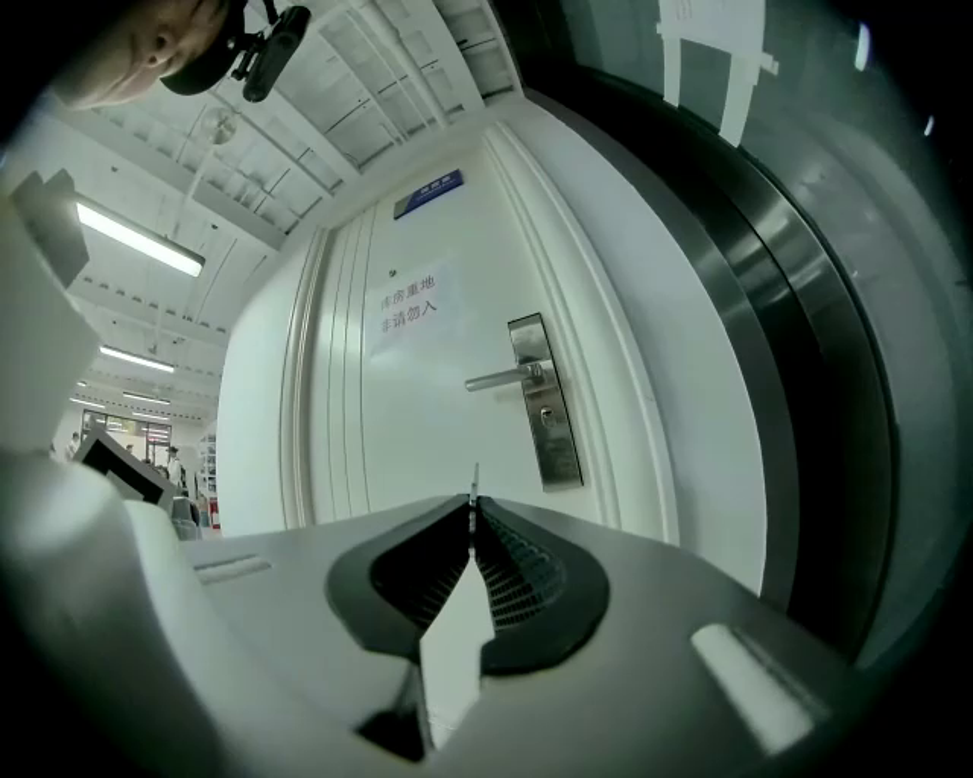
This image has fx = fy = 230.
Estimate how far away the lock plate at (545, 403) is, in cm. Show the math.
Physical size: about 6.4 cm
Opposite edges: (527, 406), (562, 399)
Apparent size = sqrt((562 - 527)^2 + (406 - 399)^2) = 36 px
Distance from the camera = focal length * physical size / apparent size = 230 * 6.4 / 36 = 40.9 cm
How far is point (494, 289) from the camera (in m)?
0.492
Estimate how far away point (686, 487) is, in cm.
26.0
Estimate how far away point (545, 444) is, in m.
0.382
